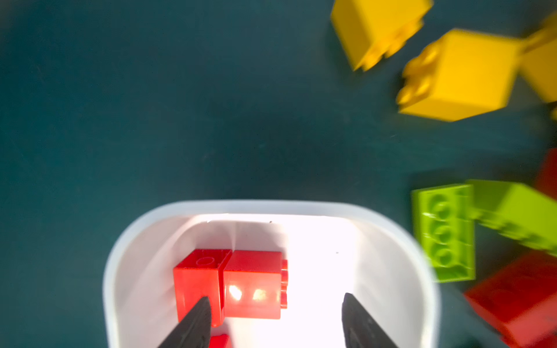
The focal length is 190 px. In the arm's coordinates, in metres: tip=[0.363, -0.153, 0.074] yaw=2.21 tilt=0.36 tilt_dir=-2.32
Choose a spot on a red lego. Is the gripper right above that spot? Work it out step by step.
Red lego: at (256, 271)
Going straight down, the gripper lands at: (279, 245)
Offset right in the picture ~ -0.014 m
Offset up in the picture ~ -0.004 m
Picture right, in the arm's axes = (cos(yaw), sin(yaw)) = (cos(2.21), sin(2.21)) = (-0.597, 0.803)
Picture up, in the arm's axes = (-sin(yaw), cos(yaw)) = (-0.803, -0.597)
Move = offset right * picture right + offset up * picture up = -0.014 * (-0.597, 0.803) + (-0.004) * (-0.803, -0.597) = (0.012, -0.009) m
Target = tip + move = (0.363, -0.153) + (0.012, -0.009) = (0.375, -0.162) m
Length of the move = sqrt(0.012**2 + (-0.009)**2) = 0.015 m
Lined up (within 0.02 m)? 0.015 < 0.02, so yes
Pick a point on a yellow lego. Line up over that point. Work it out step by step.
Yellow lego: at (374, 25)
Going straight down, the gripper lands at: (279, 245)
Offset right in the picture ~ 0.052 m
Offset up in the picture ~ 0.129 m
Picture right, in the arm's axes = (cos(yaw), sin(yaw)) = (cos(2.21), sin(2.21)) = (-0.597, 0.803)
Picture up, in the arm's axes = (-sin(yaw), cos(yaw)) = (-0.803, -0.597)
Move = offset right * picture right + offset up * picture up = 0.052 * (-0.597, 0.803) + 0.129 * (-0.803, -0.597) = (-0.135, -0.035) m
Target = tip + move = (0.363, -0.153) + (-0.135, -0.035) = (0.228, -0.188) m
Length of the move = sqrt((-0.135)**2 + (-0.035)**2) = 0.139 m
Already lined up (within 0.02 m)? 0.139 >= 0.02, so no
